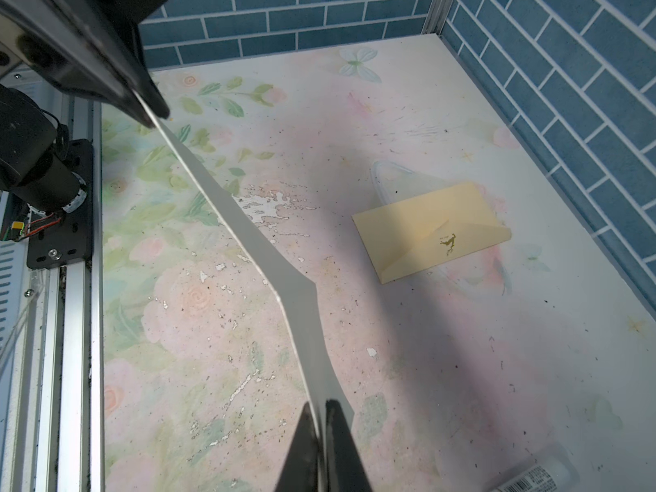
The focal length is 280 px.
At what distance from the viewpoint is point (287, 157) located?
46.6cm

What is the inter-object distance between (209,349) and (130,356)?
91 millimetres

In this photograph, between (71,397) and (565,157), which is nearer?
(71,397)

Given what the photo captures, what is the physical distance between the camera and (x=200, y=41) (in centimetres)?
56.6

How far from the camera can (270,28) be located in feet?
1.951

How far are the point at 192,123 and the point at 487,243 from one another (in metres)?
0.515

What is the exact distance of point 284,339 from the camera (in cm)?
33.9

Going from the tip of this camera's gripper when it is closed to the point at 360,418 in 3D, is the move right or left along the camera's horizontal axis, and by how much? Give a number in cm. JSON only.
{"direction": "right", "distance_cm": 4.1}

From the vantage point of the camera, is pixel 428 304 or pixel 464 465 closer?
pixel 464 465

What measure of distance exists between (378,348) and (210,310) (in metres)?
0.216

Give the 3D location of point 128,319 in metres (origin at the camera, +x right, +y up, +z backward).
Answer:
(-0.246, -0.085, -0.329)

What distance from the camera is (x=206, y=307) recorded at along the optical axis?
0.345 m

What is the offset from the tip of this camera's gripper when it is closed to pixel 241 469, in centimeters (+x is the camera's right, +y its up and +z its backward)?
(-8.7, -16.4, -18.5)

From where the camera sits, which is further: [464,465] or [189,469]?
[464,465]

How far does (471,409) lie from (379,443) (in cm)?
11.8

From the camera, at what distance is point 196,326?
1.096ft

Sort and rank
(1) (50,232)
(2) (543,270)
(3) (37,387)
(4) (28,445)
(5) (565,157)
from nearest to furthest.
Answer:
1. (4) (28,445)
2. (3) (37,387)
3. (1) (50,232)
4. (2) (543,270)
5. (5) (565,157)

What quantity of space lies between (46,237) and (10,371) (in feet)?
0.509

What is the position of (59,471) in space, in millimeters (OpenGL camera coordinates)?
(-278, -218, -266)

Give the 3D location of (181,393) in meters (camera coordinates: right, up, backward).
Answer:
(-0.166, -0.157, -0.301)

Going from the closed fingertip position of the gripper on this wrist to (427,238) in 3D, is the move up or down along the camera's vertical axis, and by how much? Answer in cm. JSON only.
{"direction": "up", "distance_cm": 6.3}

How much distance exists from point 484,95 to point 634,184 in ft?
0.979

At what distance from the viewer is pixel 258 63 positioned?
564 millimetres

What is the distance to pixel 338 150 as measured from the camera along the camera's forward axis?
484 mm

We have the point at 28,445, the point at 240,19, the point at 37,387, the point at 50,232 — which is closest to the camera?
the point at 28,445

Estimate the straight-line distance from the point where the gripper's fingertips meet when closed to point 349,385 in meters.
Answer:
0.253

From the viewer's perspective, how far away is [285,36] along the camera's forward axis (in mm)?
617
